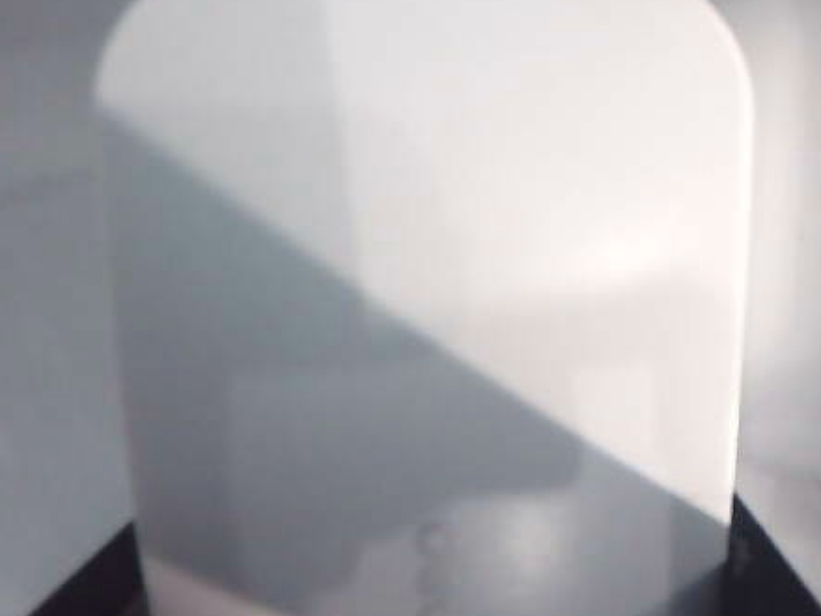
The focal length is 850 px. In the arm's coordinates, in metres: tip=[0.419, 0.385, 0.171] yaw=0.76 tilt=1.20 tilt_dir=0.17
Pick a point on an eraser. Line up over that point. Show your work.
Eraser: at (430, 273)
Where the gripper would land: (451, 523)
Offset right in the image: about 0.019 m, ignoring height (the point only appears left of the landing spot because of the viewpoint)
Offset up in the image: about 0.022 m
Image right, in the arm's axes = (cos(yaw), sin(yaw)) = (cos(0.76), sin(0.76)) = (0.725, 0.689)
Image up, in the arm's axes = (-sin(yaw), cos(yaw)) = (-0.689, 0.725)
Move = offset right * image right + offset up * image up = 0.019 * (0.725, 0.689) + 0.022 * (-0.689, 0.725) = (-0.001, 0.029) m
New position = tip + move = (0.419, 0.385) + (-0.001, 0.029) = (0.418, 0.414) m
Length of the move = sqrt((-0.001)^2 + 0.029^2) = 0.029 m
Lined up before the move (within 0.02 m)? 0.029 >= 0.02, so no
